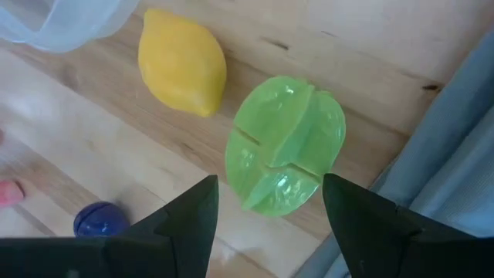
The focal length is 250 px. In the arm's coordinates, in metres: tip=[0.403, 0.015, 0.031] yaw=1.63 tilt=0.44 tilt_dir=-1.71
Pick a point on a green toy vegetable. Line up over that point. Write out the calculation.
Green toy vegetable: pixel (287, 135)
Spot straight below the gripper: (272, 182)
Offset right in the picture ~ 0.005 m
Offset up in the picture ~ 0.022 m
Picture right, in the arm's axes = (cos(yaw), sin(yaw)) = (cos(1.63), sin(1.63)) = (-0.059, 0.998)
Picture up, in the arm's axes = (-sin(yaw), cos(yaw)) = (-0.998, -0.059)
Move = offset right * picture right + offset up * picture up = 0.005 * (-0.059, 0.998) + 0.022 * (-0.998, -0.059) = (-0.022, 0.004) m
Target = tip + move = (0.403, 0.015) + (-0.022, 0.004) = (0.381, 0.019) m
Distance to move = sqrt((-0.022)**2 + 0.004**2) = 0.022 m
Already lined up (within 0.02 m)? 0.022 >= 0.02, so no
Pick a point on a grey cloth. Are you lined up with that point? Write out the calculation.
Grey cloth: pixel (436, 181)
Spot straight below the gripper: (272, 182)
Offset right in the picture ~ 0.065 m
Offset up in the picture ~ 0.001 m
Picture right, in the arm's axes = (cos(yaw), sin(yaw)) = (cos(1.63), sin(1.63)) = (-0.059, 0.998)
Picture up, in the arm's axes = (-sin(yaw), cos(yaw)) = (-0.998, -0.059)
Move = offset right * picture right + offset up * picture up = 0.065 * (-0.059, 0.998) + 0.001 * (-0.998, -0.059) = (-0.005, 0.065) m
Target = tip + move = (0.403, 0.015) + (-0.005, 0.065) = (0.398, 0.080) m
Distance to move = sqrt((-0.005)**2 + 0.065**2) = 0.065 m
Lined up (within 0.02 m)? 0.065 >= 0.02, so no
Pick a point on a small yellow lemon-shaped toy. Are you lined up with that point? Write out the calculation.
Small yellow lemon-shaped toy: pixel (182, 65)
Spot straight below the gripper: (272, 182)
Offset right in the picture ~ -0.048 m
Offset up in the picture ~ 0.049 m
Picture right, in the arm's axes = (cos(yaw), sin(yaw)) = (cos(1.63), sin(1.63)) = (-0.059, 0.998)
Picture up, in the arm's axes = (-sin(yaw), cos(yaw)) = (-0.998, -0.059)
Move = offset right * picture right + offset up * picture up = -0.048 * (-0.059, 0.998) + 0.049 * (-0.998, -0.059) = (-0.046, -0.051) m
Target = tip + move = (0.403, 0.015) + (-0.046, -0.051) = (0.357, -0.036) m
Distance to move = sqrt((-0.046)**2 + (-0.051)**2) = 0.069 m
Lined up (within 0.02 m)? 0.069 >= 0.02, so no
